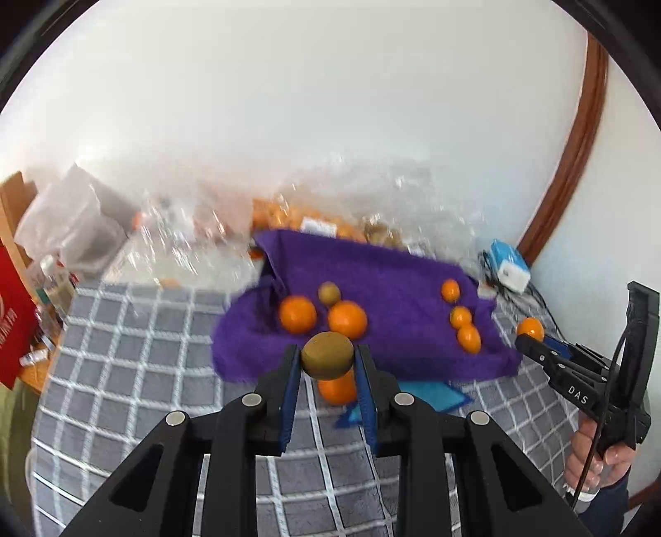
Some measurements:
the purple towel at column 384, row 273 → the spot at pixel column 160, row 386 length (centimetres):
34.6
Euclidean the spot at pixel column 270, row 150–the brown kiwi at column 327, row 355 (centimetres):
42.3
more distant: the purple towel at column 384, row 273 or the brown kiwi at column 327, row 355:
purple towel
